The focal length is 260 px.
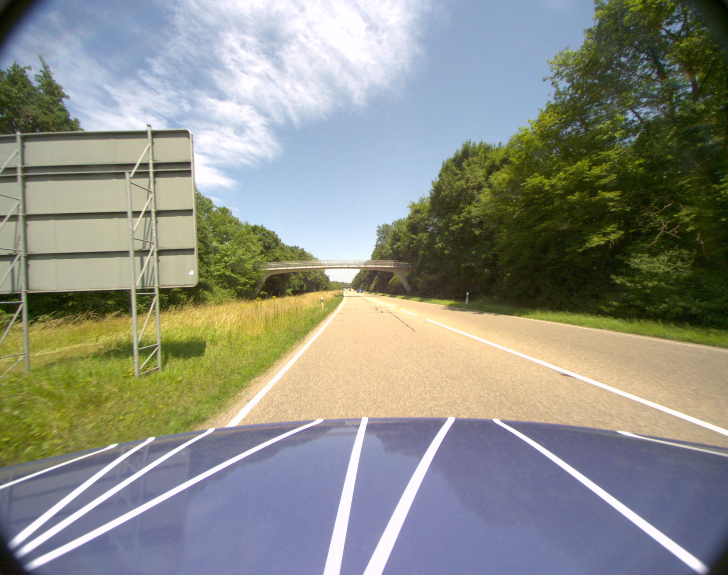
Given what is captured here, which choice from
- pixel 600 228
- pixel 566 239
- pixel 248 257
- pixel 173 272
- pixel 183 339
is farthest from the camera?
pixel 248 257

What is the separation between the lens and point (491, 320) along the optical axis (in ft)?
39.3

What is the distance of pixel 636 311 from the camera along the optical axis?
1047 cm

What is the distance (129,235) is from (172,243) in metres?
0.63

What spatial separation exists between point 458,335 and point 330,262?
40.7 metres

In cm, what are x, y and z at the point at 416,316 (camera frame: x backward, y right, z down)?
(-1397, 278, 145)

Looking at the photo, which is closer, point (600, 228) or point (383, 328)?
point (383, 328)

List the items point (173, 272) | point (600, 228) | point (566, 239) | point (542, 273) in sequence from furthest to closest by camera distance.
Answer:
point (542, 273), point (566, 239), point (600, 228), point (173, 272)

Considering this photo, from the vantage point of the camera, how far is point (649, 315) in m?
9.63

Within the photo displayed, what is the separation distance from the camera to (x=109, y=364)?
6160 mm

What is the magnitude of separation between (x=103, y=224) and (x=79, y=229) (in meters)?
0.46

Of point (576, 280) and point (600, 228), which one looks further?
point (576, 280)

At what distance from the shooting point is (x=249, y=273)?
36.8 m

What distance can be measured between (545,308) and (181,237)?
17.9m

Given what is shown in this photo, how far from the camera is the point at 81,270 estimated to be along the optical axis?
16.6 feet

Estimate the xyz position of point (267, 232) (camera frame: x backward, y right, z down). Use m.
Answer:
(-50.74, -19.36, -11.39)

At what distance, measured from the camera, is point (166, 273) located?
5.06 m

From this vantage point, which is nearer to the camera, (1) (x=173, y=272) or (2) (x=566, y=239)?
(1) (x=173, y=272)

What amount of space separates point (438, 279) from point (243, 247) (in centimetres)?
2925

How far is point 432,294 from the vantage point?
37900mm

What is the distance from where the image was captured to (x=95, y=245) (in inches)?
198

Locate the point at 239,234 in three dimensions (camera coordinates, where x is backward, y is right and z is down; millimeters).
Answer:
(-36440, -17975, -8028)

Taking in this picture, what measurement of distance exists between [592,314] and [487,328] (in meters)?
6.38
